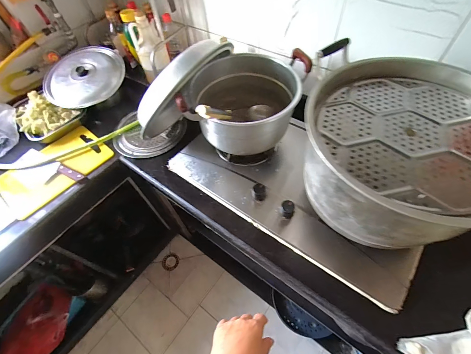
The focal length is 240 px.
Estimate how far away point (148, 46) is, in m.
0.825
